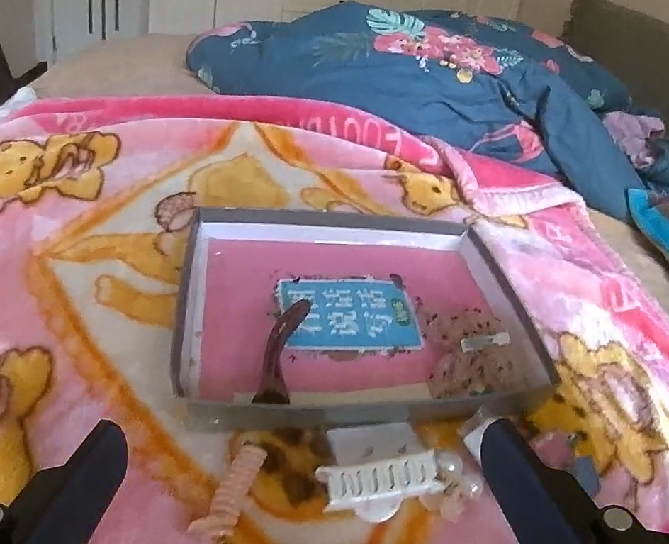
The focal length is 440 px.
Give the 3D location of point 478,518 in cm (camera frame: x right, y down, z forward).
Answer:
(10.3, 16.6, 25.4)

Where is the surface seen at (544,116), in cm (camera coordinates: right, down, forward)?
(38.1, -28.4, 69.0)

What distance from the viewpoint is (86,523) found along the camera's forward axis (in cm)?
7.1

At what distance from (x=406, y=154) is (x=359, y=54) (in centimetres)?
20.1

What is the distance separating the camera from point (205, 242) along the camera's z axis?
43.1 cm

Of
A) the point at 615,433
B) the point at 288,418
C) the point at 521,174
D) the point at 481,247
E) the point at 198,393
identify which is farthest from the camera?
the point at 521,174

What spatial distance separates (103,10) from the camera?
245.6 centimetres

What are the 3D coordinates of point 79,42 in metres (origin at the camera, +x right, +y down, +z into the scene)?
(-1.869, -1.791, 2.551)

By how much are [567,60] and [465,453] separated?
129.5 cm

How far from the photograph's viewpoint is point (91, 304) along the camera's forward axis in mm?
335

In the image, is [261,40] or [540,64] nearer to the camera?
[540,64]

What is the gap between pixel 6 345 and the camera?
0.28 meters

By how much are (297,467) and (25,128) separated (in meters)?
0.62

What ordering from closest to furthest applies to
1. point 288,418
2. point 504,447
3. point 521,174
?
point 504,447 → point 288,418 → point 521,174

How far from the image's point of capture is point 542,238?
1.905 ft

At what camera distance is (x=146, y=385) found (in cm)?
29.3

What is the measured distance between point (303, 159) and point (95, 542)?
0.53 metres

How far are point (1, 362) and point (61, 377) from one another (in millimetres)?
62

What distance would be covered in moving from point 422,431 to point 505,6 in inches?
122.67

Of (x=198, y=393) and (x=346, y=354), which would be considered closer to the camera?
(x=198, y=393)

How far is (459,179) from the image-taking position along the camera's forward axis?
23.67 inches

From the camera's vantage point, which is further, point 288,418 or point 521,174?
point 521,174

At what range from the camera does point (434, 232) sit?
1.603 ft
